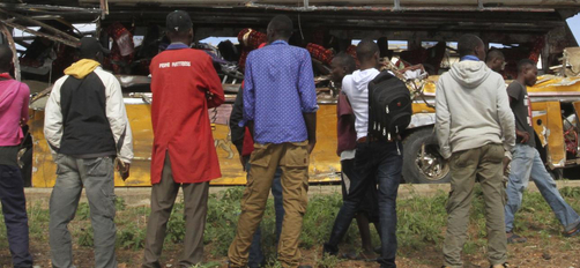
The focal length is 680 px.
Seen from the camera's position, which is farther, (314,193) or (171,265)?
(314,193)

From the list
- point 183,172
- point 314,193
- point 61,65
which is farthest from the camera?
point 61,65

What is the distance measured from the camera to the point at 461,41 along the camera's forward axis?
4.90 meters

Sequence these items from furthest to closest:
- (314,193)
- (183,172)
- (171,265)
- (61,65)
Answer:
(61,65) > (314,193) > (171,265) > (183,172)

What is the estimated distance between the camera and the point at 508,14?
30.8ft

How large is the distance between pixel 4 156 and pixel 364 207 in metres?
2.64

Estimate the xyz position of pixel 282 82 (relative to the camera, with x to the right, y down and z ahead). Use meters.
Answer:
(-0.05, -0.34, 4.56)

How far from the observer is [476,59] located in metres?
4.84

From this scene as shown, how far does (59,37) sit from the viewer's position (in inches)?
320

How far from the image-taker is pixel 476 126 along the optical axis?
15.5ft

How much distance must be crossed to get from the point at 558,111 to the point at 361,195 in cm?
445

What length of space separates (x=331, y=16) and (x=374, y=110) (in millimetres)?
4474

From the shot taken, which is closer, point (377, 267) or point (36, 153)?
point (377, 267)

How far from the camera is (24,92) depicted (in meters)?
4.94

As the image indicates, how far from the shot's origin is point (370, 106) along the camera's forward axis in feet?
16.1

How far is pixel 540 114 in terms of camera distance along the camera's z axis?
8.47 m

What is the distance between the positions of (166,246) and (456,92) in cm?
271

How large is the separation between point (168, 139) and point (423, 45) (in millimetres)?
6717

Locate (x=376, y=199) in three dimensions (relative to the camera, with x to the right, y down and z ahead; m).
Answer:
(0.69, 0.52, 5.44)

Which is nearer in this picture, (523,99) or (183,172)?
(183,172)

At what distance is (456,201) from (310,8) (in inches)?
162

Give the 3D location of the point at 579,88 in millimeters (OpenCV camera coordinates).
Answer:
(3715, -583, 8595)

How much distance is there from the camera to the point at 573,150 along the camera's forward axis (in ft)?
28.9
